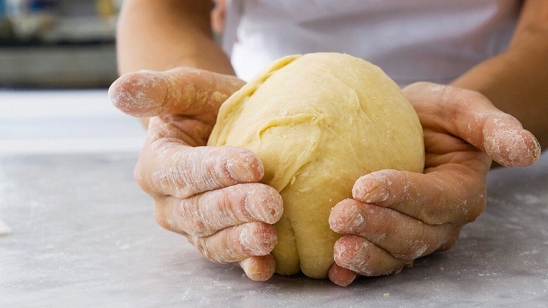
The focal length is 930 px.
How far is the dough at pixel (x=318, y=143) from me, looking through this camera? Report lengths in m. Close to 0.557 m.
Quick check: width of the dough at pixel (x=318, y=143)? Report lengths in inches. Close to 5.5 in.
